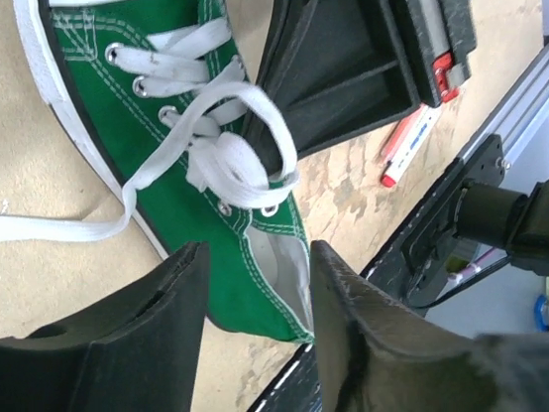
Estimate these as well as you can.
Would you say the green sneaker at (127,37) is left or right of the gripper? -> left
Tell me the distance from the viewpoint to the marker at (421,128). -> 38.6 cm
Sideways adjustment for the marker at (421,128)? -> right: 13.5 cm
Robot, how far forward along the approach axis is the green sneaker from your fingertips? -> 7.7 cm
